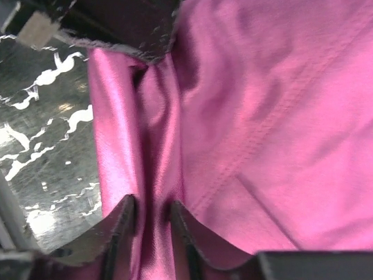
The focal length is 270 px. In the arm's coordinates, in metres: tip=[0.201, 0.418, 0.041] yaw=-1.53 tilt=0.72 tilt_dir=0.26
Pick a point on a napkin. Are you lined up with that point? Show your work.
Napkin: at (262, 125)
Where the gripper would land if lowered vertically: (152, 202)
Error right in the image: about 0.061 m
Error up in the image: about 0.042 m
Image right, in the arm's axes = (cos(yaw), sin(yaw)) = (cos(-1.53), sin(-1.53)) = (0.041, -0.999)
Image up, in the arm's axes = (-sin(yaw), cos(yaw)) = (0.999, 0.041)
Move = error right * image right + error up * image up = 0.061 * (0.041, -0.999) + 0.042 * (0.999, 0.041) = (0.044, -0.059) m
New position = tip + move = (0.201, 0.418) + (0.044, -0.059) = (0.245, 0.359) m
Length of the move = sqrt(0.044^2 + (-0.059)^2) = 0.074 m
Lined up (within 0.02 m)? 0.074 >= 0.02, so no
